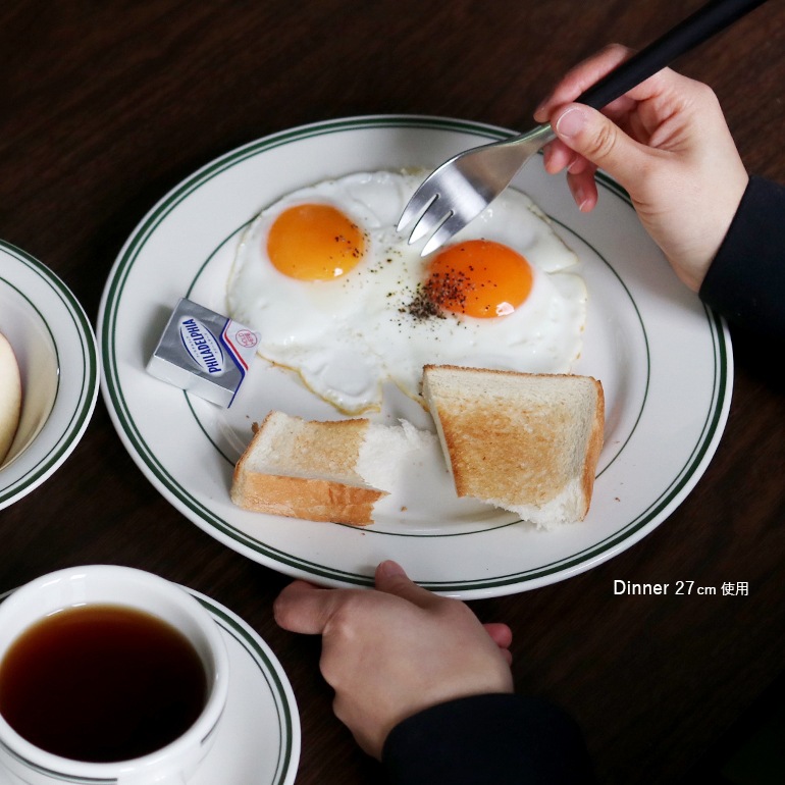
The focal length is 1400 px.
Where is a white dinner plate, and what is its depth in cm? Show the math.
Position in the image: (429, 524)
Edges: (103, 320), (720, 427)
Size in pixels = √((720 − 103)² + (427 − 320)²) = 626 px
True size ≈ 26.3 cm
Depth = focal length × true size / size in pixels = 1400 × 26.3 / 626 = 58.8 cm
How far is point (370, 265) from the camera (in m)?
0.648
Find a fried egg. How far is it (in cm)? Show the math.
Position in the image: (399, 294)
Edges: (230, 281), (585, 300)
Size in pixels = √((585 − 230)² + (300 − 281)²) = 356 px
True size ≈ 16.3 cm
Depth = focal length × true size / size in pixels = 1400 × 16.3 / 356 = 64.1 cm
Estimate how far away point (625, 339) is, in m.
0.614
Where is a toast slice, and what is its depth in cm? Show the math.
Position in the image: (322, 468)
Edges: (232, 478), (434, 439)
Size in pixels = √((434 − 232)² + (478 − 439)²) = 206 px
True size ≈ 8.2 cm
Depth = focal length × true size / size in pixels = 1400 × 8.2 / 206 = 55.7 cm
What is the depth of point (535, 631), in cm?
53.0
